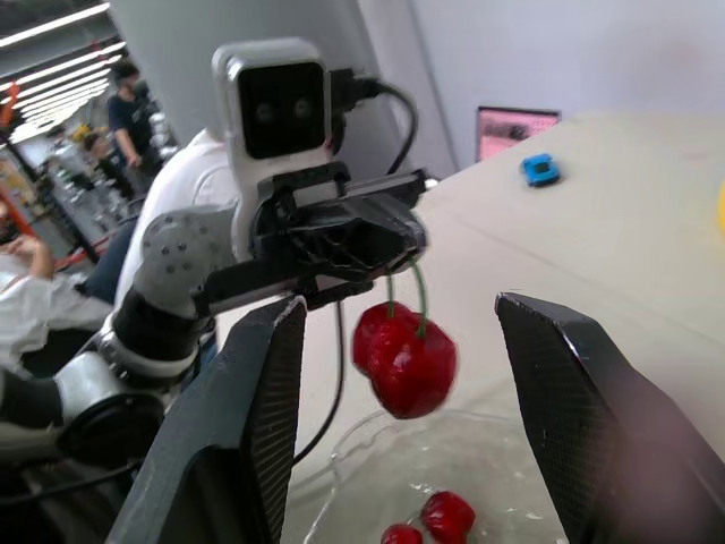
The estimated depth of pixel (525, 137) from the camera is 95.0 cm.
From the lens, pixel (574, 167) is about 65.0 cm away.
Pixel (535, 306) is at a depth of 8.7 cm.
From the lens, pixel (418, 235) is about 14.1 cm away.
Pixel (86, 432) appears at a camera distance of 29.5 cm.
